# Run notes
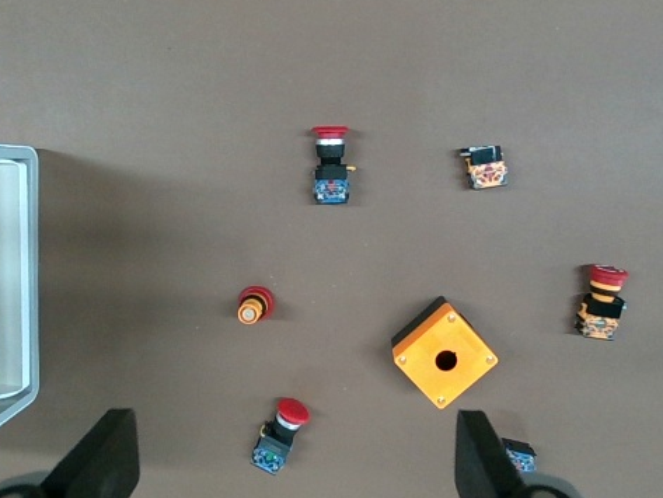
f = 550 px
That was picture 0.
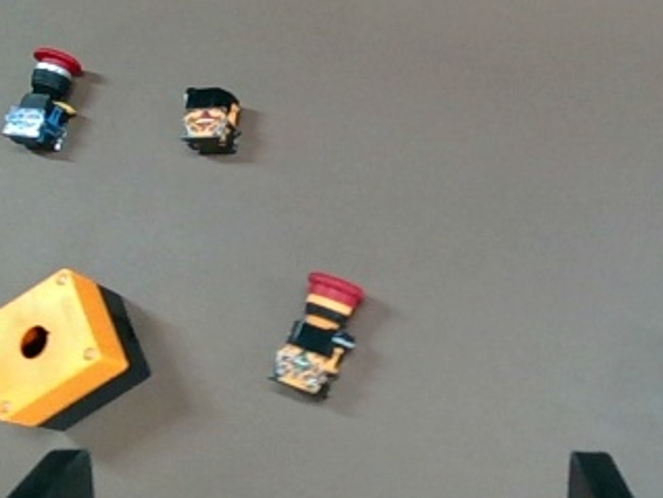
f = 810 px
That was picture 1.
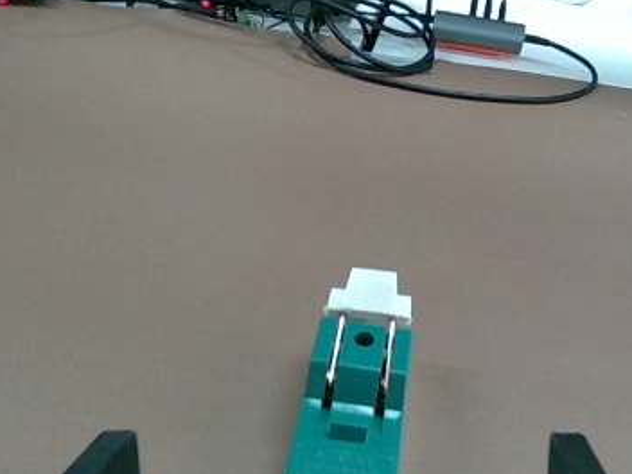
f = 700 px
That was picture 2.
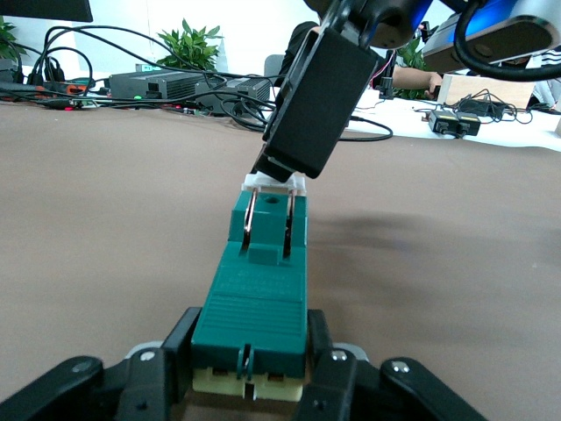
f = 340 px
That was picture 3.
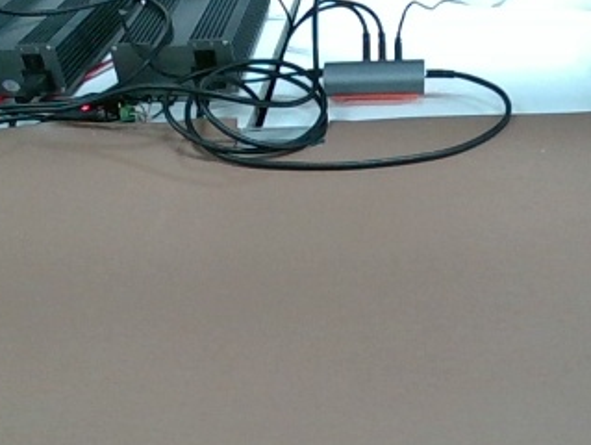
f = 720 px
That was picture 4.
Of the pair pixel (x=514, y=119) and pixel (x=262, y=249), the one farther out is pixel (x=514, y=119).
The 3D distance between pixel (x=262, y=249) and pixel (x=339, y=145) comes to 14.5 centimeters.
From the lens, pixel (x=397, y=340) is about 42.9 centimeters away.
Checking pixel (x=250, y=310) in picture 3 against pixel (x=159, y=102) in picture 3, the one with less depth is pixel (x=250, y=310) in picture 3.
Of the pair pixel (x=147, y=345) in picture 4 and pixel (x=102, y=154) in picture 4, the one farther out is pixel (x=102, y=154) in picture 4.
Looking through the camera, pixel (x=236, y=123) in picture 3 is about 58.7 centimeters away.
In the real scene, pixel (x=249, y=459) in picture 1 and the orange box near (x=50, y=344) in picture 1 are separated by 14.6 centimeters, point to point.
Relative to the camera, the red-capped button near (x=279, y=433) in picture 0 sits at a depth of 59.9 centimeters.
